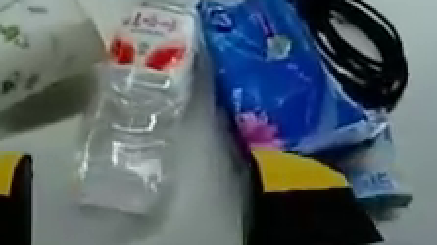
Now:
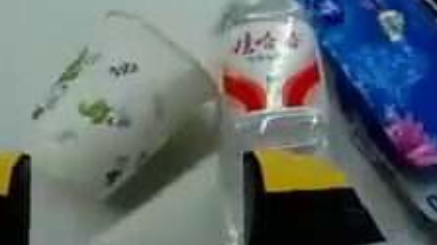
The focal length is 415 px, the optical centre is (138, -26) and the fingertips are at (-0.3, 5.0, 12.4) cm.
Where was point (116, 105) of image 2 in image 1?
[23, 32]
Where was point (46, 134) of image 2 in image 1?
out of view
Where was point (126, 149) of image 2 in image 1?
[22, 67]
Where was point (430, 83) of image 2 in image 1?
[297, 101]
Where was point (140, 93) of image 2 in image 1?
[43, 29]
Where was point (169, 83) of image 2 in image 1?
[65, 28]
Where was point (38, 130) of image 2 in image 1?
out of view
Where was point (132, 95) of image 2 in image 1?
[37, 28]
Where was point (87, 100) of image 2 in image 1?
[5, 24]
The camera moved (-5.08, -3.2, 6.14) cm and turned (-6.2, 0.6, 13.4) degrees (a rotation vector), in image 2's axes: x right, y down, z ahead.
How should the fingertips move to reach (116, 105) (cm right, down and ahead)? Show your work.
In image 1: (23, 32)
Lens distortion: small
Corrected for the turn = (23, 32) rotated by (6.2, -0.6, -13.4) degrees = (31, 12)
Shift in y = 12 − 105 = -93 px
Pixels from centre = 12 − (-26) = 38 px
Depth = (focal length × move down − pixels from centre × move ahead) / shift = (415 × (-3.2) − 38 × 6.14) / (-93) = (-1328 − 233.32) / (-93) = -1561.32 / (-93) = 16.8 cm
Right of the camera ≈ -0.9 cm
Down from the camera ≈ 5.5 cm
From the fingertips = (right, down, depth) − fingertips = (-0.9, 5.5, 16.8) − (-0.3, 5.0, 12.4) = (-0.6, 0.5, 4.4) cm
If I closed now, would that point be between the fingertips? no
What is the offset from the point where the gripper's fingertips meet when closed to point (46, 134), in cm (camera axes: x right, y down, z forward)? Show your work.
In image 1: out of view, so can't triangulate
Depth ≈ 16.6 cm
Right of the camera ≈ -4.0 cm
Down from the camera ≈ 6.9 cm
From the fingertips = (right, down, depth) − fingertips = (-4.0, 6.9, 16.6) − (-0.3, 5.0, 12.4) = (-3.7, 1.9, 4.2) cm
If I closed now, would that point be between the fingertips? no
